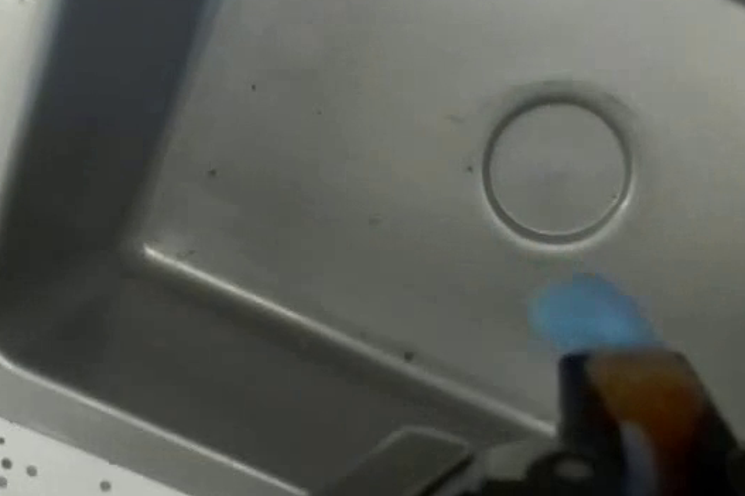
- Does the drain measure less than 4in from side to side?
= Yes.
